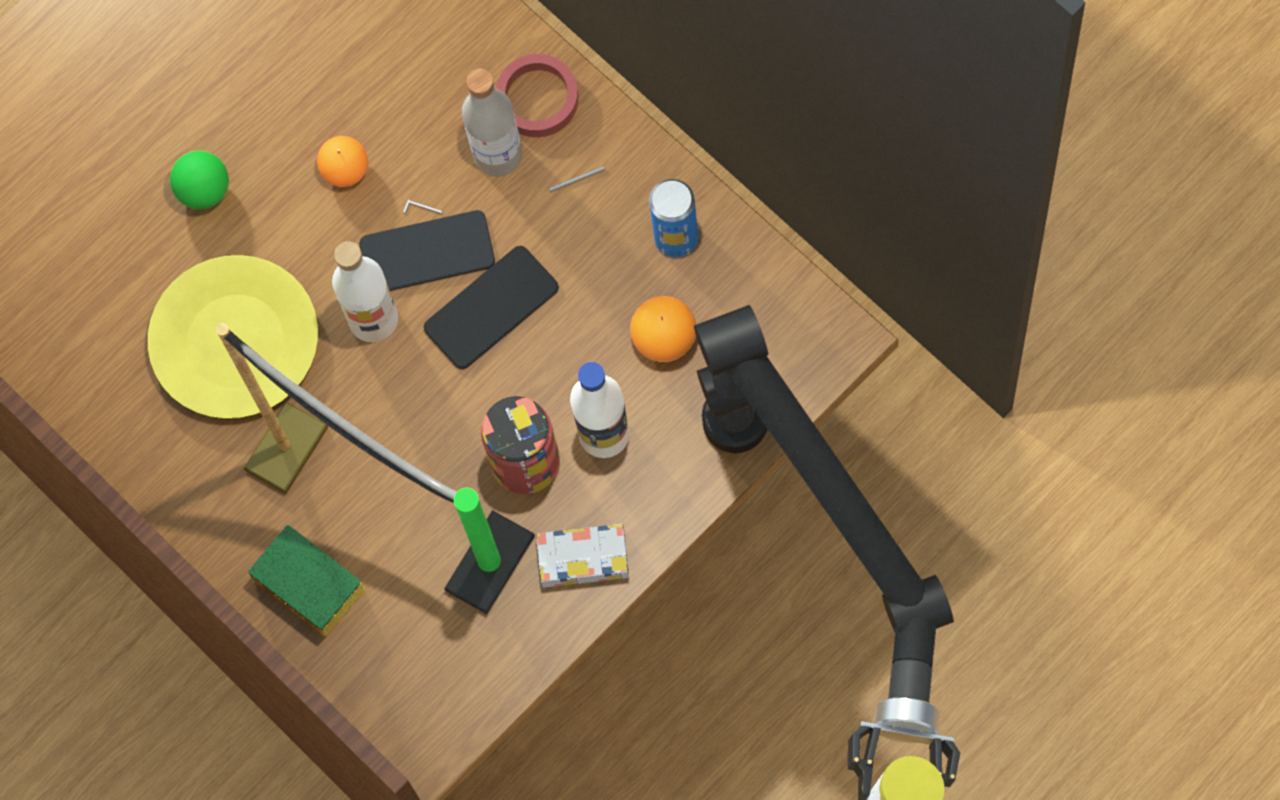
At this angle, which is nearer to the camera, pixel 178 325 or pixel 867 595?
pixel 178 325

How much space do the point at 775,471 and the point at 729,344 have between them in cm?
124.6

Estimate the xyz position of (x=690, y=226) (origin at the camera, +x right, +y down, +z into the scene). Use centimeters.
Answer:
(5.9, -20.4, 400.2)

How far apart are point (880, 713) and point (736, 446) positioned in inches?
14.95

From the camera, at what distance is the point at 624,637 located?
483.4 centimetres

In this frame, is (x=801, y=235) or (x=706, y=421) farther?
(x=801, y=235)

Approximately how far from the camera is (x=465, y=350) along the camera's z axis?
13.304 ft

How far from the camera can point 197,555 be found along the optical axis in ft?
13.14

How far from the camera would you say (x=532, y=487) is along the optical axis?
397.9 centimetres

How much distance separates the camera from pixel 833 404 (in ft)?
13.20

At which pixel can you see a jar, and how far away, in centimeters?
(520,445), 387.6 centimeters

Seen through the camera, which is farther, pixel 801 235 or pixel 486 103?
pixel 801 235

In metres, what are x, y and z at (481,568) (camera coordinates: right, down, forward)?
(-0.184, 0.196, 3.964)

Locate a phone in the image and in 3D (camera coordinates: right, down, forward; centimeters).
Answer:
[431, 249], at (-25.1, -18.1, 409.5)

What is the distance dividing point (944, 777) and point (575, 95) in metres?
0.96

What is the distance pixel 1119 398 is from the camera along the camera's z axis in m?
4.90

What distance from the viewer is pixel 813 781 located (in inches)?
187.35

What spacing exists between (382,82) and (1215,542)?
1.44 m

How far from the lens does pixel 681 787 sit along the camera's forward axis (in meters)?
4.77
